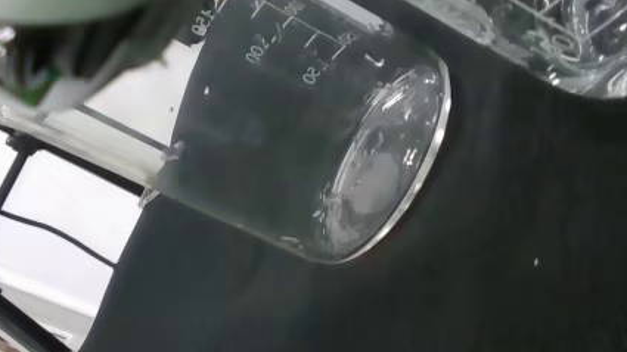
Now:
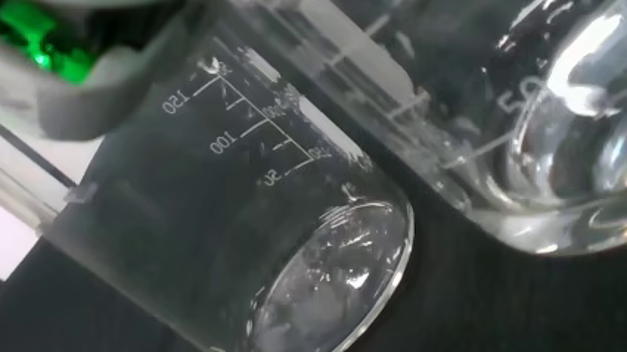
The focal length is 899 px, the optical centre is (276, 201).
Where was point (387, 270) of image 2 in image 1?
[429, 130]
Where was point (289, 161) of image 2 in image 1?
[324, 54]
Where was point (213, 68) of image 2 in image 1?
out of view
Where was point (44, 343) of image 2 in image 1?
[160, 295]
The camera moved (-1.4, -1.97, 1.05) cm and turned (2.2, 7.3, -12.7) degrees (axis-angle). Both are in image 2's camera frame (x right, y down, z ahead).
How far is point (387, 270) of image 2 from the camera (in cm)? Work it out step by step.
In image 1: (429, 130)
Lens distortion: small
Without the rotation = (429, 130) rotated by (-2.2, -7.3, 12.7) degrees = (322, 187)
Shift in y = 187 − 270 = -83 px
Pixels from centre = 187 − 201 = -14 px
Depth = (focal length × move down − pixels from centre × move ahead) ÷ shift = (899 × (-1.97) − (-14) × 1.05) ÷ (-83) = (-1771.03 − (-14.7)) ÷ (-83) = -1756.33 ÷ (-83) = 21.2 cm
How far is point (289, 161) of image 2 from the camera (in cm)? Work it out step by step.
In image 1: (324, 54)
Lens distortion: small
Without the rotation = (324, 54) rotated by (-2.2, -7.3, 12.7) degrees = (237, 91)
Shift in y = 91 − 161 = -70 px
Pixels from centre = 91 − 201 = -110 px
Depth = (focal length × move down − pixels from centre × move ahead) ÷ shift = (899 × (-1.97) − (-110) × 1.05) ÷ (-70) = (-1771.03 − (-115.5)) ÷ (-70) = -1655.53 ÷ (-70) = 23.7 cm
